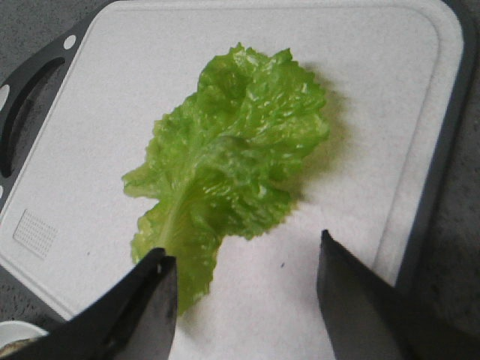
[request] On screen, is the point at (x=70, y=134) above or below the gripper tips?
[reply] above
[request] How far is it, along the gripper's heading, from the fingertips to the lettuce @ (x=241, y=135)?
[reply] roughly 90 millimetres
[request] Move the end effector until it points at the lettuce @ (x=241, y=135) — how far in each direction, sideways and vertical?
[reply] 2 millimetres left, then 21 millimetres up
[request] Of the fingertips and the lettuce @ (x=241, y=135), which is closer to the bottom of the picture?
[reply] the fingertips
